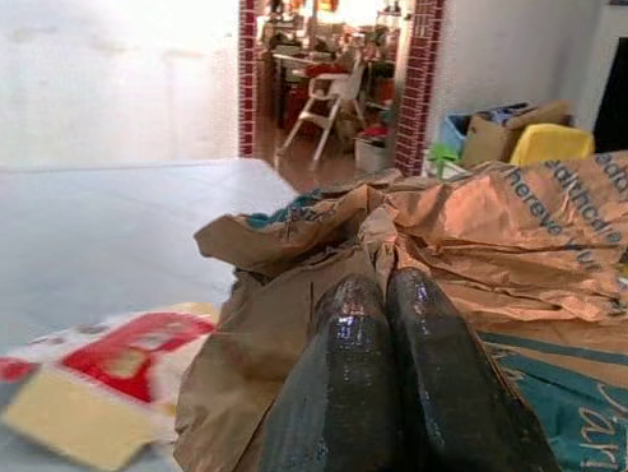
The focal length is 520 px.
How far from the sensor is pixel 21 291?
407 mm

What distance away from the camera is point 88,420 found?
246 millimetres

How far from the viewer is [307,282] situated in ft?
0.413

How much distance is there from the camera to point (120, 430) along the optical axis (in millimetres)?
242

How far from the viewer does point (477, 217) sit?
0.131m

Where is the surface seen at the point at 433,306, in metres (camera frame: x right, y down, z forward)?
(0.018, 0.011, 0.077)

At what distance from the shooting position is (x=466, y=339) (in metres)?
0.070

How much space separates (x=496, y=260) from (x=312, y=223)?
0.158ft

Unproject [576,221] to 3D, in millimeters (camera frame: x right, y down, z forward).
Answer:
(66, -4, 127)

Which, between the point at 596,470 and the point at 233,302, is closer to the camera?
the point at 596,470

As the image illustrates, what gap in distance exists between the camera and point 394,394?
0.064m

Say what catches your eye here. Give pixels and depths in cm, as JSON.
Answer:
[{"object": "crumpled brown paper bag", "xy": [525, 243], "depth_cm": 12.9}]

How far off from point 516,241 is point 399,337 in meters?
0.069

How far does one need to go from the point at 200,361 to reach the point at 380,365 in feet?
0.241

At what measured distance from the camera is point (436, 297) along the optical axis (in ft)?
0.263

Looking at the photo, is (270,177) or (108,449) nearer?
(108,449)

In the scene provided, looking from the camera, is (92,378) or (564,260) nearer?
(564,260)

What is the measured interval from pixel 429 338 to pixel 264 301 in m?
0.067
